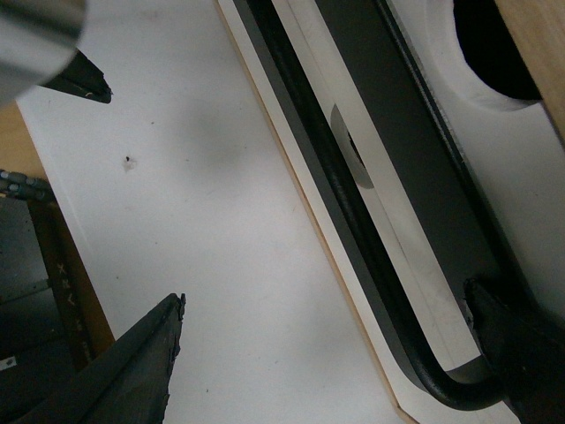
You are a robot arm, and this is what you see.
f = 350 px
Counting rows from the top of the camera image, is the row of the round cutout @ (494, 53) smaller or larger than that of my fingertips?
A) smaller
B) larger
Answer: A
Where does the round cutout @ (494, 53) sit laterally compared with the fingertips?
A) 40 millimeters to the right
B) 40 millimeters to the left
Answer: A
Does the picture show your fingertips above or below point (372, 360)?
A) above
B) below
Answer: A
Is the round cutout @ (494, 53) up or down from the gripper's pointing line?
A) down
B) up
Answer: B
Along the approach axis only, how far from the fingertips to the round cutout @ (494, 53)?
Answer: 10 millimeters
